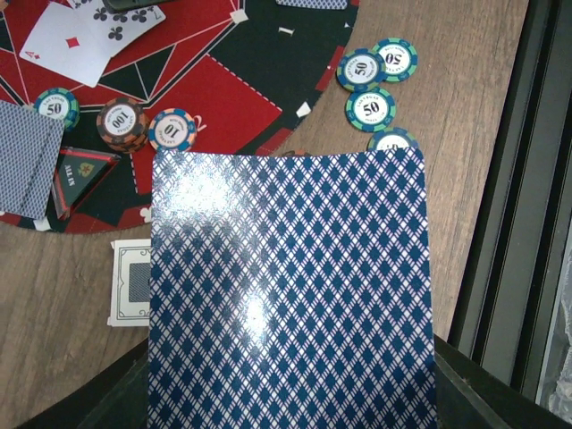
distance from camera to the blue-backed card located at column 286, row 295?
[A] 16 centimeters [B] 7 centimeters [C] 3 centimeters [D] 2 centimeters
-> B
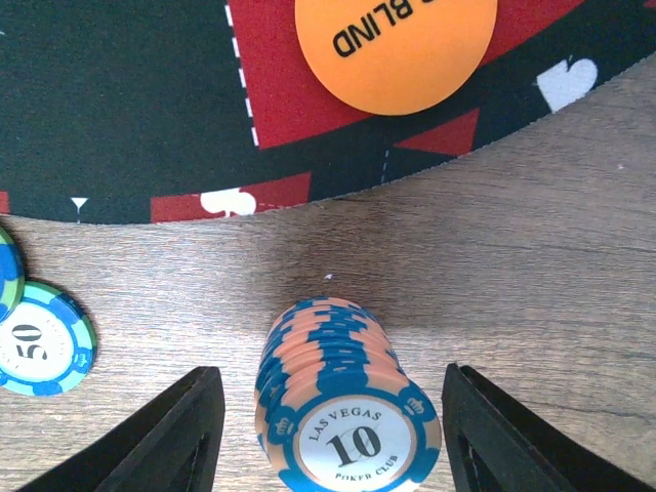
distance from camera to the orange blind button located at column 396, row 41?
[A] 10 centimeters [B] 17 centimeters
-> A
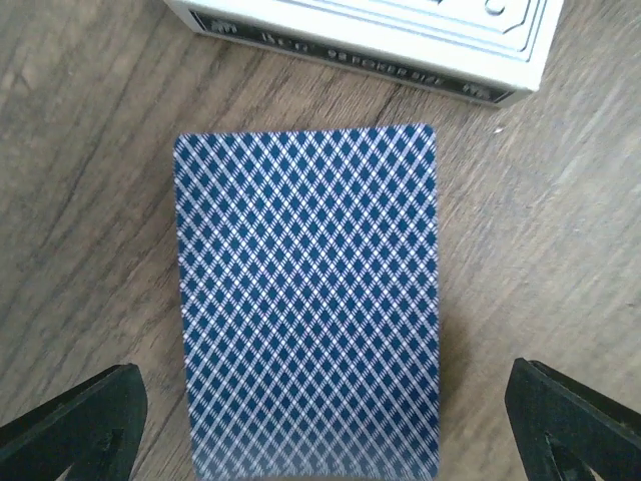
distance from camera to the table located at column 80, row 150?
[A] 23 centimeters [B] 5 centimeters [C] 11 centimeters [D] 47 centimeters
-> C
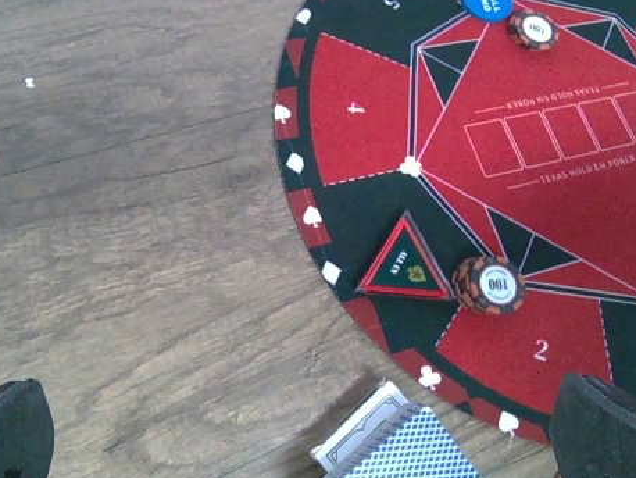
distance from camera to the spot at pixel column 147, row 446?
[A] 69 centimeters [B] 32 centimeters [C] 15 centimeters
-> B
